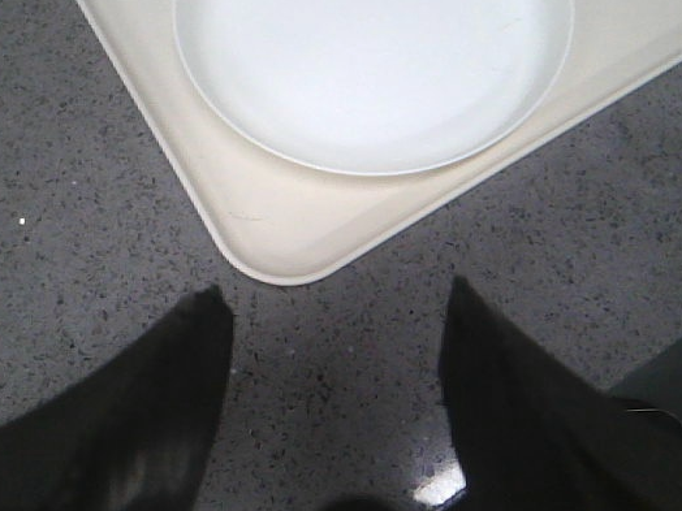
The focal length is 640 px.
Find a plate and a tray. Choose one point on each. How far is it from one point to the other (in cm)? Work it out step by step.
Plate: pixel (380, 42), depth ~ 31.0 cm
Tray: pixel (288, 221), depth ~ 27.6 cm
Difference across the image ~ 9.6 cm
Depth difference = 31.0 - 27.6 = 3.4 cm
Straight-line distance = sqrt(difference across the image**2 + depth difference**2) = sqrt(9.6**2 + 3.4**2) = 10.2 cm
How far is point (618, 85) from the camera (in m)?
0.300
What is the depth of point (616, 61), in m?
0.304
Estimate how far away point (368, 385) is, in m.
0.250
